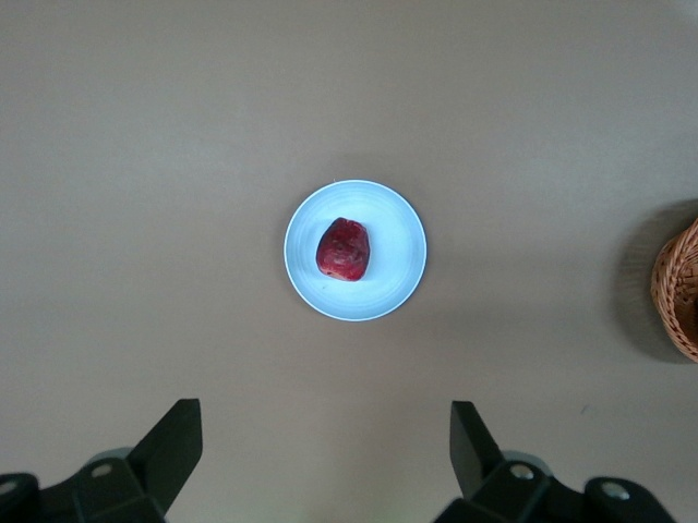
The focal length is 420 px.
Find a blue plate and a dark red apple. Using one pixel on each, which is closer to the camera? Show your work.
Blue plate: pixel (390, 278), depth ≈ 60.8 cm
Dark red apple: pixel (343, 250), depth ≈ 52.8 cm
Depths: 52.8 < 60.8
Closer to the camera: dark red apple
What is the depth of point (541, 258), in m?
0.618
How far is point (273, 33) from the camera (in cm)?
57.4
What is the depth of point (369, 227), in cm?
60.4
